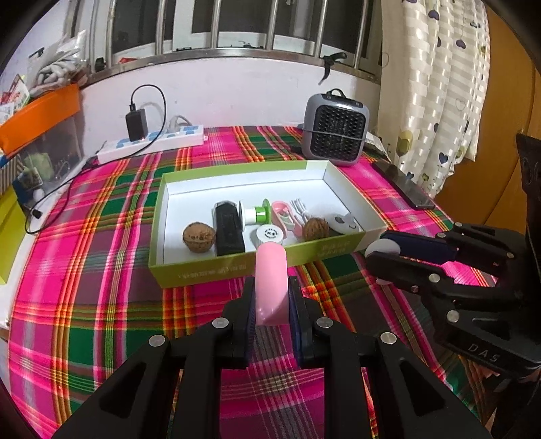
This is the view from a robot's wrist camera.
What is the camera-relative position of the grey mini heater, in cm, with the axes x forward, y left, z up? (32.5, -11.4, 17.4)
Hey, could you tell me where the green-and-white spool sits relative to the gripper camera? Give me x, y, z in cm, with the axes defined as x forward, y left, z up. (21.5, 1.5, 1.6)
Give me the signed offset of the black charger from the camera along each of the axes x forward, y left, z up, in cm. (33.3, 28.5, 22.1)
